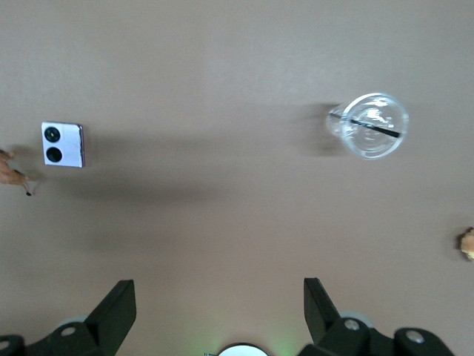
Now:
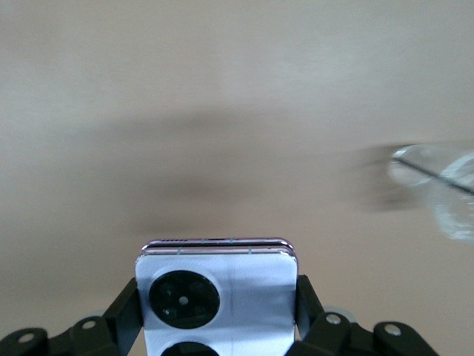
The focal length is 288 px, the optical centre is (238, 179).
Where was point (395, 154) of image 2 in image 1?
[329, 111]
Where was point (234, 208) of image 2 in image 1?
[207, 145]
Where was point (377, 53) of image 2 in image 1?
[319, 33]
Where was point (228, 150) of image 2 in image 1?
[205, 98]
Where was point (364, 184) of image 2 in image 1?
[306, 133]
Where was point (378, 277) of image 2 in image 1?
[314, 211]
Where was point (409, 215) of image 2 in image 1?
[339, 160]
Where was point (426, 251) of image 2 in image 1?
[351, 190]
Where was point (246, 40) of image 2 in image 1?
[225, 13]
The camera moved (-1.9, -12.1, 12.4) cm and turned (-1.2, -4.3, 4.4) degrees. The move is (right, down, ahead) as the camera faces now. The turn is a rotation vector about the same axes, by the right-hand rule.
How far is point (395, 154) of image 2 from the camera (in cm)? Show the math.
In image 1: (329, 111)
Lens distortion: small
With the camera's turn undone = (329, 111) rotated by (1.2, 4.3, -4.4) degrees = (348, 95)
Shift in y = 95 - 154 = -59 px
Pixels from centre = 95 - 179 = -84 px
Depth = (focal length * move down - pixels from centre * move ahead) / shift = (288 * (-12.1) - (-84) * 12.4) / (-59) = (-3484.8 - (-1041.6)) / (-59) = -2443.2 / (-59) = 41.4 cm
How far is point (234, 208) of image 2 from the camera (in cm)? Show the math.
In image 1: (207, 145)
Lens distortion: small
With the camera's turn undone = (207, 145) rotated by (1.2, 4.3, -4.4) degrees = (226, 141)
Shift in y = 141 - 208 = -67 px
Pixels from centre = 141 - 179 = -38 px
Depth = (focal length * move down - pixels from centre * move ahead) / shift = (288 * (-12.1) - (-38) * 12.4) / (-67) = (-3484.8 - (-471.2)) / (-67) = -3013.6 / (-67) = 45.0 cm
